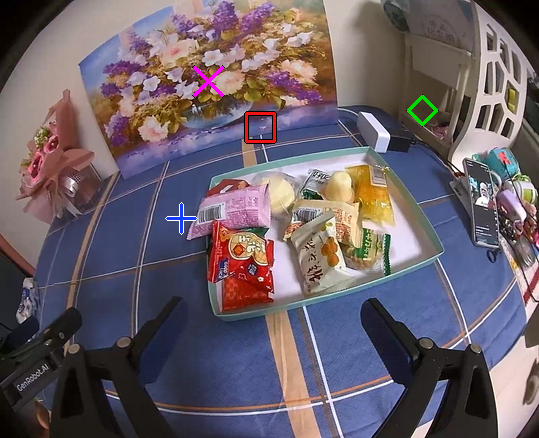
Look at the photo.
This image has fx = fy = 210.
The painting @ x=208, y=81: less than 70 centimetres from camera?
yes
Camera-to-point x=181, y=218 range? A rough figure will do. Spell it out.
thirty-three centimetres
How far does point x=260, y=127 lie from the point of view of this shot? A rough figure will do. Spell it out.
forty-three centimetres
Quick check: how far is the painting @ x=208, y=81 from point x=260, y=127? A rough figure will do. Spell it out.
sixteen centimetres
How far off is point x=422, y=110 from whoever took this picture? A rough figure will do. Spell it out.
forty-six centimetres
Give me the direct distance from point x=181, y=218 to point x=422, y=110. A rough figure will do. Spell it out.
seventy-seven centimetres
